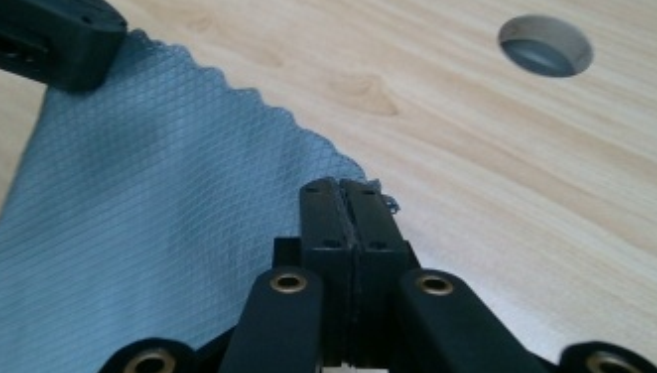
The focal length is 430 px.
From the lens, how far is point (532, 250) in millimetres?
182

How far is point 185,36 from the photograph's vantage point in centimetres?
24.1

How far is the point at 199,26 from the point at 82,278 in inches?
6.59

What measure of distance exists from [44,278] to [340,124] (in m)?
0.140

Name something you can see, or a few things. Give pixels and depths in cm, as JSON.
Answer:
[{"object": "cloth", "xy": [139, 223], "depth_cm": 12.6}]

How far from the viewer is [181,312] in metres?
0.126

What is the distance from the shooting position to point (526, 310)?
6.64 inches

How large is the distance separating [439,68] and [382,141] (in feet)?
0.192

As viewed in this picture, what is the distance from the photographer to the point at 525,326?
16.6 centimetres

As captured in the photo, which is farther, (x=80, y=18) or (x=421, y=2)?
(x=421, y=2)

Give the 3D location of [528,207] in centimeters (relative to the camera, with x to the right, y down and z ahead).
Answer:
(8.7, 0.9, 19.3)

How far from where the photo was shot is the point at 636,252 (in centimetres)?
18.4

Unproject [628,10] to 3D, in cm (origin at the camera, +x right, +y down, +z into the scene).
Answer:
(17.2, -10.1, 26.3)

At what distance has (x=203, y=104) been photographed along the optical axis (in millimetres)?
122

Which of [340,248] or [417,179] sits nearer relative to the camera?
[340,248]

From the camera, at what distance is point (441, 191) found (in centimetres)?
19.5

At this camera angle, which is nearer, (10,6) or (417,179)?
(10,6)

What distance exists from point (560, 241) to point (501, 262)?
2.9 centimetres
